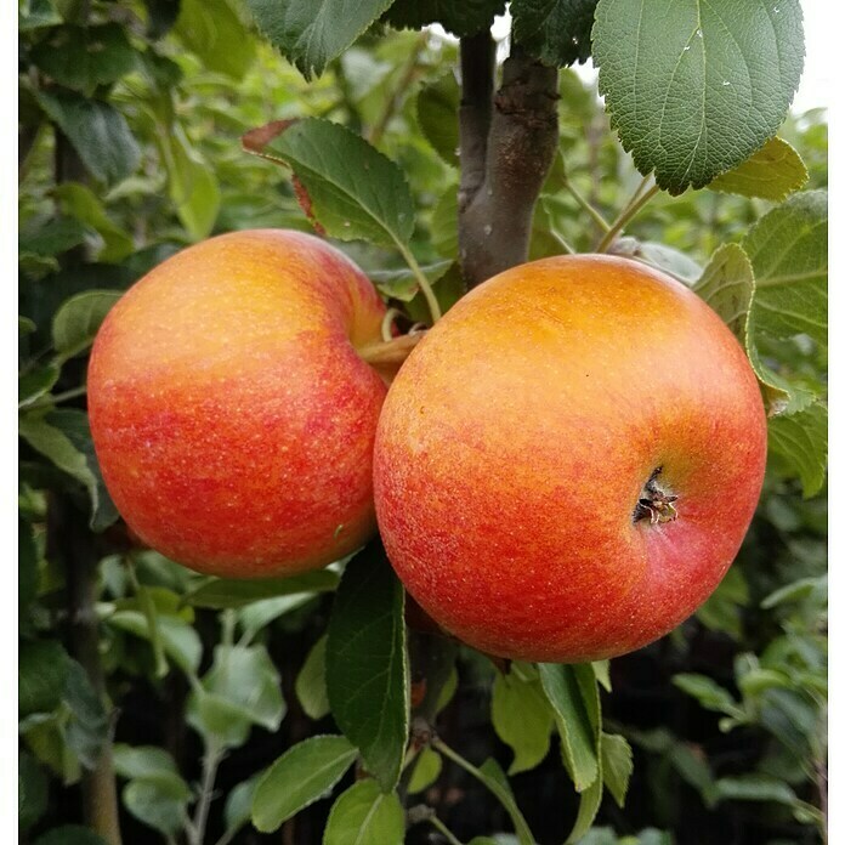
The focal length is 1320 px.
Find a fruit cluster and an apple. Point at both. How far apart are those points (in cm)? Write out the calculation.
Fruit cluster: at (448, 458), depth ~ 25.1 cm
Apple: at (571, 459), depth ~ 24.4 cm
Difference across the image ~ 2.3 cm
Depth difference = 25.1 - 24.4 = 0.7 cm
Straight-line distance = sqrt(difference across the image**2 + depth difference**2) = sqrt(2.3**2 + 0.7**2) = 2.4 cm
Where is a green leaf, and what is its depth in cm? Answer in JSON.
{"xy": [369, 663], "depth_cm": 30.0}
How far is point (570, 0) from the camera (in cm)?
25.9
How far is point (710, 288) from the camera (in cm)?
29.0
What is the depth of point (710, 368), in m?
0.254
